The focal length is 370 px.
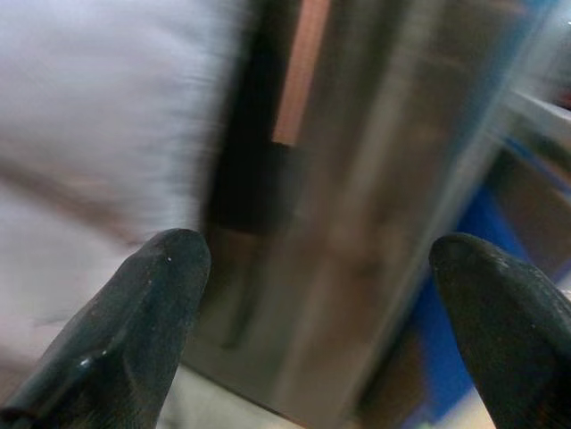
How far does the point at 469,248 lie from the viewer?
8.8cm

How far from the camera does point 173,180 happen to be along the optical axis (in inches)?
13.06

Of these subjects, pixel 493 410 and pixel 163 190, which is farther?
pixel 163 190

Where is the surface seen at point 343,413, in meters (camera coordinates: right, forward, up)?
(0.129, 0.869, -0.480)

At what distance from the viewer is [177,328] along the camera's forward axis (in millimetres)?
76

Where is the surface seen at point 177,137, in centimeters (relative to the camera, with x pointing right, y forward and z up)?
(-9.7, 31.5, 6.7)

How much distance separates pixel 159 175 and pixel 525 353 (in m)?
0.315

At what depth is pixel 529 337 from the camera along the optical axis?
64 millimetres

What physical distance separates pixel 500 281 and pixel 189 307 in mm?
68

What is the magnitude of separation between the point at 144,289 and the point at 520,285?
0.238ft

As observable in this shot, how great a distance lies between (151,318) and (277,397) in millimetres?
920

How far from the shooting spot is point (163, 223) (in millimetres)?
363

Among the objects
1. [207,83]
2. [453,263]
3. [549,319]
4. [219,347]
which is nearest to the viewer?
[549,319]

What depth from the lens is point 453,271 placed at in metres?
0.091

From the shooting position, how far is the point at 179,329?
7.8cm

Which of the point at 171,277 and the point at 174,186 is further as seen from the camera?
the point at 174,186

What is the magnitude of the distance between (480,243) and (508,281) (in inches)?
0.70

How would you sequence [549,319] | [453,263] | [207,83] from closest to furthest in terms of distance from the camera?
1. [549,319]
2. [453,263]
3. [207,83]

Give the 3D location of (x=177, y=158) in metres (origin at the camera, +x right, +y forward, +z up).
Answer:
(-0.099, 0.323, 0.049)

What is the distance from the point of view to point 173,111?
0.311 metres

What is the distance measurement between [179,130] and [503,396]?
30.0cm

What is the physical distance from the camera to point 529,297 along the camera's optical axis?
0.068 m
